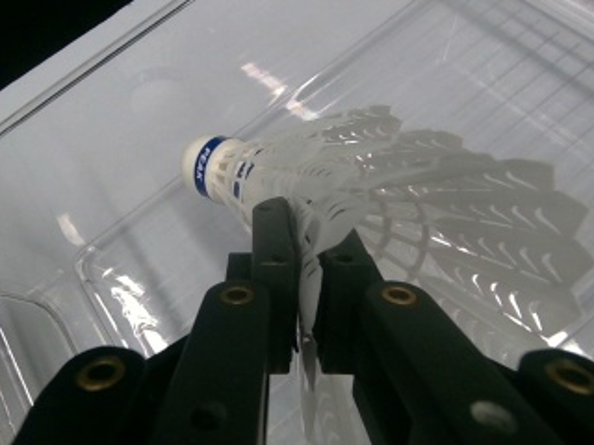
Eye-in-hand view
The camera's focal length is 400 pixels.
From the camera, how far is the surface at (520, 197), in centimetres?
Roughly 15.1 centimetres from the viewpoint.
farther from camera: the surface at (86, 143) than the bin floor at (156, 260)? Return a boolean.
True
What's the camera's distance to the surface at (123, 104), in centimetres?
I'd estimate 21.3 centimetres.
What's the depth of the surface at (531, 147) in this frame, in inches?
I'd say 7.0 inches.
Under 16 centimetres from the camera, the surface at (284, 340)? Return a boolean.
True
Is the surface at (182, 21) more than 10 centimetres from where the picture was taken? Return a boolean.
True
